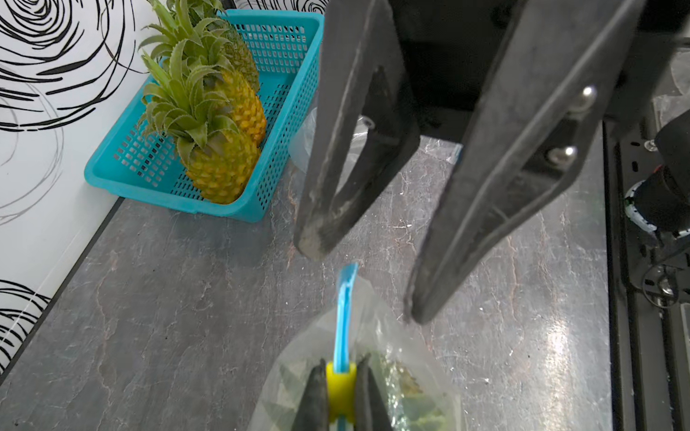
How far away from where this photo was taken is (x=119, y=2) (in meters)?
0.490

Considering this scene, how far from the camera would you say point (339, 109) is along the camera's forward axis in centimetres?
9.4

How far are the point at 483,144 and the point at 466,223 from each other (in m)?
0.017

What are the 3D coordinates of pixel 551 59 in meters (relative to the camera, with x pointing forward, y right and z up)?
(0.067, 0.044, 0.031)

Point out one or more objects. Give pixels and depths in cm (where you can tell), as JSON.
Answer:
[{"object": "yellow slider", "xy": [339, 383], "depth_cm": 8.9}, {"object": "blue zip track", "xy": [345, 301]}]

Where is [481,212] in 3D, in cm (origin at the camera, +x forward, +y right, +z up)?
(7.4, 3.2, 0.1)

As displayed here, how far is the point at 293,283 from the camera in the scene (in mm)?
423

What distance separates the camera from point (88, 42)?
0.463 m

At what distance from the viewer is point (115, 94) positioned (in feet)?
1.698

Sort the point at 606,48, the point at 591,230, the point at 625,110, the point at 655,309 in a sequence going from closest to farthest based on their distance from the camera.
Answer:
the point at 606,48 → the point at 625,110 → the point at 655,309 → the point at 591,230

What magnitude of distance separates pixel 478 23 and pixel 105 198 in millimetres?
643

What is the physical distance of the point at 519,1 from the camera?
0.073 metres

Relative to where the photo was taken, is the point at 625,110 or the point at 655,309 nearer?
the point at 625,110

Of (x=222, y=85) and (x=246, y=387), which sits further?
(x=222, y=85)

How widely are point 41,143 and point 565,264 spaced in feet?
2.351

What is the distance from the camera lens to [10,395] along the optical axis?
41.6cm

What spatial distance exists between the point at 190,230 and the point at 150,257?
6.7cm

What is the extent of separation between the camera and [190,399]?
38.2cm
